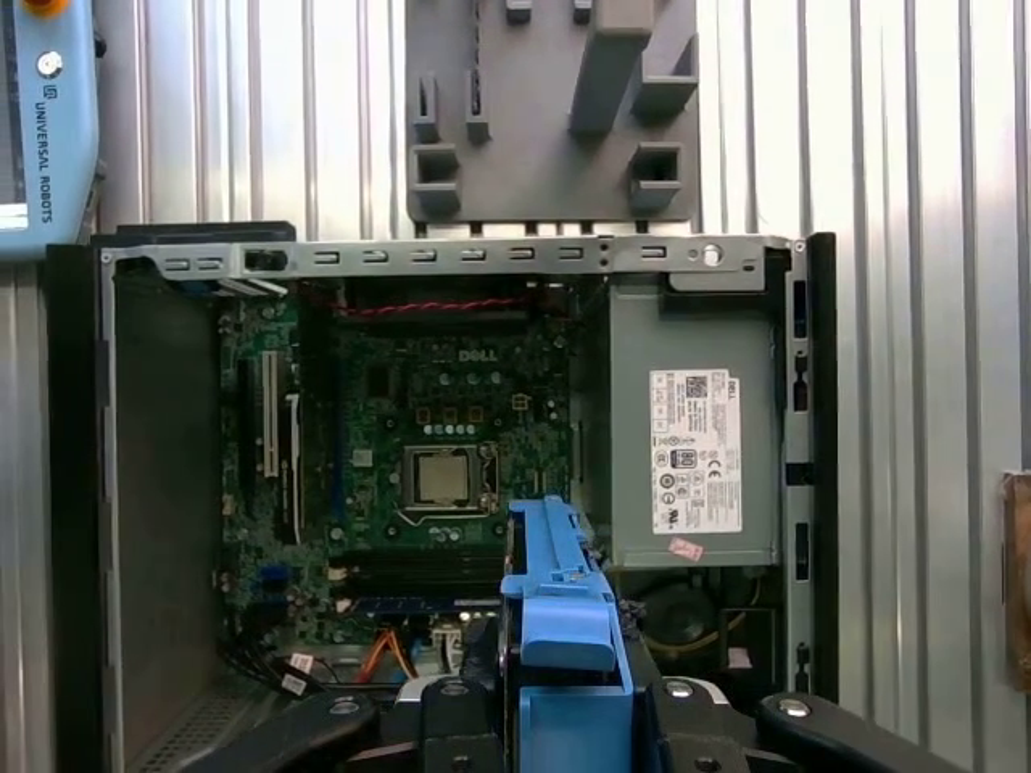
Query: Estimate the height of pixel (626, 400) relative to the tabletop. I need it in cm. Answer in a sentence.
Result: Its height is 15.5 cm.
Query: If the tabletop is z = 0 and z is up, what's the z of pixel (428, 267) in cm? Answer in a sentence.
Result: It's 17.1 cm up.
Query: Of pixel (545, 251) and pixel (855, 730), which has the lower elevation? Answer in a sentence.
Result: It's pixel (545, 251).
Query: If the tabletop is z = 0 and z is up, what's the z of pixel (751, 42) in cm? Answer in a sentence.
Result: It's 0.0 cm up.
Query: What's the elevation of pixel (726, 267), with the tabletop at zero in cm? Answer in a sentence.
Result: It's 16.8 cm up.
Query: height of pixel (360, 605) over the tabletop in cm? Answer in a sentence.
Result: It's 3.5 cm up.
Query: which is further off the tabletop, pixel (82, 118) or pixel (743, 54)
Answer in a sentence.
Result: It's pixel (82, 118).
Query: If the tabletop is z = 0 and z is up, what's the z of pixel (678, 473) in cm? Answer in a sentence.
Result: Its height is 15.5 cm.
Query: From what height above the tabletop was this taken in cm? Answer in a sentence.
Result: It's 45.7 cm up.
